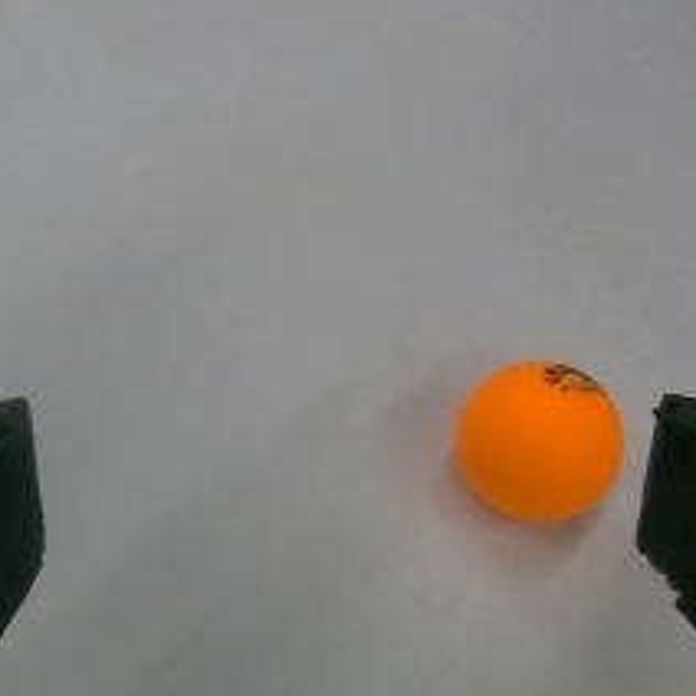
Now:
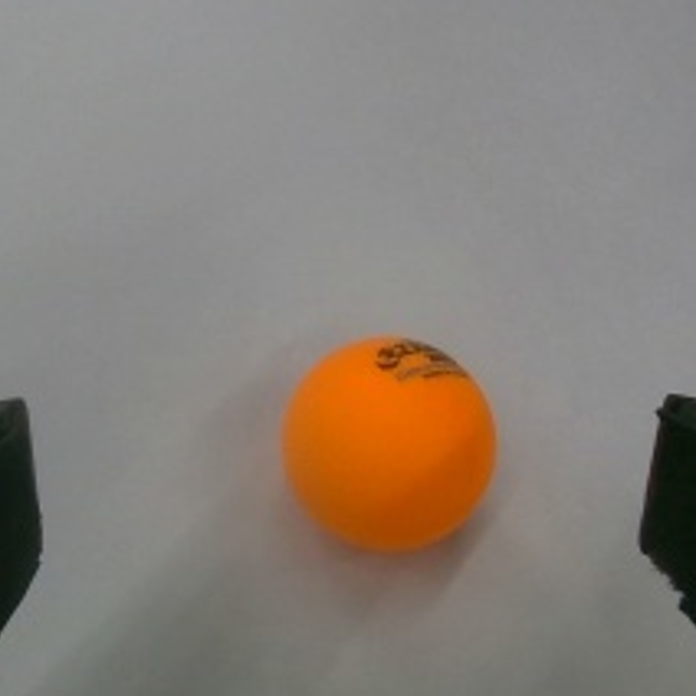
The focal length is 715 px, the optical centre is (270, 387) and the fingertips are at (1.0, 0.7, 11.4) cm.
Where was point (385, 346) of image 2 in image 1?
[548, 366]
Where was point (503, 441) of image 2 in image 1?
[629, 443]
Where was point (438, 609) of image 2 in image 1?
[560, 575]
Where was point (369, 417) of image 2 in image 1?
[531, 418]
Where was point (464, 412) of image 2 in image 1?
[601, 419]
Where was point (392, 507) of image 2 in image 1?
[545, 485]
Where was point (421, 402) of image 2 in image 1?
[572, 409]
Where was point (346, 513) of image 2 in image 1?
[508, 489]
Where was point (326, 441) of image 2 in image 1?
[495, 435]
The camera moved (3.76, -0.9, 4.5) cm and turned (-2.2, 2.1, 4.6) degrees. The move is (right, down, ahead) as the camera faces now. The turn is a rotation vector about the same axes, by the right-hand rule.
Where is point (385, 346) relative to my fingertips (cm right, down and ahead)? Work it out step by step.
Same point in image 1: (548, 366)
Lens distortion: small
With the camera's turn undone = (548, 366) rotated by (2.2, -2.1, -4.6) degrees = (515, 318)
Parallax in x = 515 - 385 = 130 px
Pixels from centre = 515 - 270 = 245 px
Depth = (focal length * move right - pixels from centre * move ahead) / parallax = (715 * 3.76 - 245 * 4.5) / 130 = (2688.4 - 1102.5) / 130 = 1585.9 / 130 = 12.2 cm
Right of the camera = (x - centre x) * depth / focal length = (385 - 270) * 12.2 / 715 = 2.0 cm
Down from the camera = (y - centre y) * depth / focal length = (346 - 387) * 12.2 / 715 = -0.7 cm
From the fingertips = (right, down, depth) - fingertips = (2.0, -0.7, 12.2) - (1.0, 0.7, 11.4) = (1.0, -1.4, 0.8) cm
Is that point where the fingertips would close? maybe
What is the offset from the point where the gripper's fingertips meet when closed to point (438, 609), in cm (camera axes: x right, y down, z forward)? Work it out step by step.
Same point in image 1: (560, 575)
Lens distortion: small
With the camera's turn undone = (560, 575) rotated by (2.2, -2.1, -4.6) degrees = (540, 521)
Parallax in x = 540 - 438 = 102 px
Pixels from centre = 540 - 270 = 270 px
Depth = (focal length * move right - pixels from centre * move ahead) / parallax = (715 * 3.76 - 270 * 4.5) / 102 = (2688.4 - 1215) / 102 = 1473.4 / 102 = 14.4 cm
Right of the camera = (x - centre x) * depth / focal length = (438 - 270) * 14.4 / 715 = 3.4 cm
Down from the camera = (y - centre y) * depth / focal length = (609 - 387) * 14.4 / 715 = 4.5 cm
From the fingertips = (right, down, depth) - fingertips = (3.4, 4.5, 14.4) - (1.0, 0.7, 11.4) = (2.4, 3.8, 3.0) cm
Is that point where the fingertips would close? no
